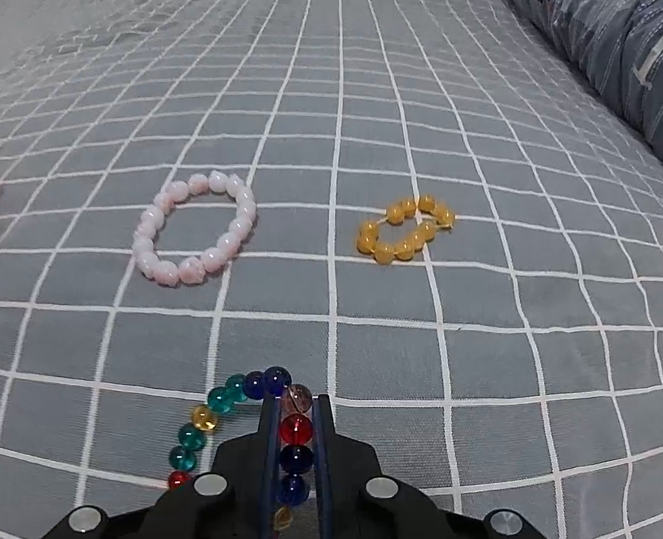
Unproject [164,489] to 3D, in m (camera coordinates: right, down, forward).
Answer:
(-0.061, 0.080, 0.122)

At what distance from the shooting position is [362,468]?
0.078m

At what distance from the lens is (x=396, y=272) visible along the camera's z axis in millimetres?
196

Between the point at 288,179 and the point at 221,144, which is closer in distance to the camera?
the point at 288,179

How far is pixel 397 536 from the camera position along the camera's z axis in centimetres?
5.6

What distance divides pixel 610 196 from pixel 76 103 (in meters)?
0.472

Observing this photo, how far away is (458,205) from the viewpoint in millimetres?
234

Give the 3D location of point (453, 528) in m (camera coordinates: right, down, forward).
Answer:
(0.024, 0.048, 0.063)

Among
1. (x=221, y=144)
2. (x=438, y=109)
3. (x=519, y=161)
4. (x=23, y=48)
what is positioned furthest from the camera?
(x=23, y=48)

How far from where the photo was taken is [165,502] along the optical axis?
6.0 cm

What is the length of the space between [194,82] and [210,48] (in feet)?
0.337

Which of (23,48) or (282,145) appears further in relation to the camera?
(23,48)

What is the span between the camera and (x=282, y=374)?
130 mm

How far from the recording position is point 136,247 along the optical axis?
7.08 inches

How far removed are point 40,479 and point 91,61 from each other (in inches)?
18.13

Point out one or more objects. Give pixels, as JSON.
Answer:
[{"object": "multicolour bracelet", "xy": [224, 407]}]

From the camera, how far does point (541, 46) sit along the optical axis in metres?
0.564
